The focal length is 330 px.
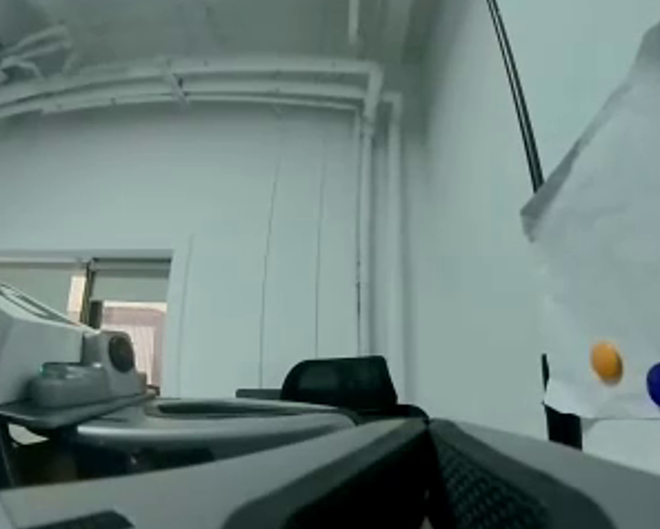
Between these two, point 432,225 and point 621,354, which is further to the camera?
point 432,225

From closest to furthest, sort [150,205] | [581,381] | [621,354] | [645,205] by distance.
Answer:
[645,205], [621,354], [581,381], [150,205]

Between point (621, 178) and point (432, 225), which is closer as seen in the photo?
point (621, 178)

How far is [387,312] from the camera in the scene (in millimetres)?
1833

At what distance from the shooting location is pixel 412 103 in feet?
7.362

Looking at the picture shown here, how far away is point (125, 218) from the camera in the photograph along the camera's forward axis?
213.9cm

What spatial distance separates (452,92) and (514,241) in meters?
1.066

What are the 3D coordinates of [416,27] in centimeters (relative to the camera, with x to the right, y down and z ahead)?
(55.2, -176.8, 213.0)

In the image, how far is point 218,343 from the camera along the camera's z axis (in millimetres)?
1890

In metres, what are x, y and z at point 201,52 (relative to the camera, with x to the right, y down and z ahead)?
(-1.136, -1.701, 2.545)

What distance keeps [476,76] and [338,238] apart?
1.156 meters

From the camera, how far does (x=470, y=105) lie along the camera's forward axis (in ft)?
4.205

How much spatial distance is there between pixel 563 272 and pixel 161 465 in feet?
1.005

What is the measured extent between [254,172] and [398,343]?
1.374m

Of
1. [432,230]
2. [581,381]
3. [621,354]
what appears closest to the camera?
[621,354]

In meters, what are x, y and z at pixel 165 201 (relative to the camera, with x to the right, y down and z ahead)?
(-1.059, -0.392, 2.145)

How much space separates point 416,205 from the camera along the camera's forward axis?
199.0 cm

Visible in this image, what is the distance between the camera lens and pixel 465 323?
1332 mm

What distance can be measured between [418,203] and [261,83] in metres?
1.255

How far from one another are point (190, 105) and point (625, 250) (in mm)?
2741

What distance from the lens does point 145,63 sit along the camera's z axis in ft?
6.305

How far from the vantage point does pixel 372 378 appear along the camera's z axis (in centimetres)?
96.3
